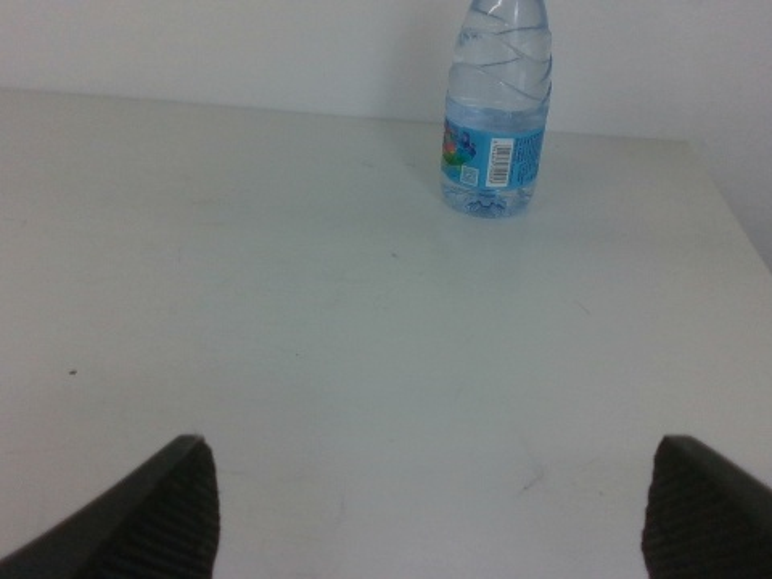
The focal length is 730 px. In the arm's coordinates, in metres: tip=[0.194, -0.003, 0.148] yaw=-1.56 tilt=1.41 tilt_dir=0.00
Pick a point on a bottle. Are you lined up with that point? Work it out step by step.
Bottle: pixel (497, 98)
Spot straight below the gripper: below the image
Error right in the image ≈ 0.054 m
Error up in the image ≈ 0.355 m
Image right, in the arm's axes = (cos(yaw), sin(yaw)) = (cos(-1.56), sin(-1.56)) = (0.011, -1.000)
Image up, in the arm's axes = (-sin(yaw), cos(yaw)) = (1.000, 0.011)
Move = error right · image right + error up · image up = 0.054 · (0.011, -1.000) + 0.355 · (1.000, 0.011) = (0.356, -0.050) m
New position = tip + move = (0.194, -0.003) + (0.356, -0.050) = (0.550, -0.053) m
Distance to move = √(0.356² + (-0.050)²) = 0.359 m
Lined up (within 0.02 m)? 0.359 ≥ 0.02, so no
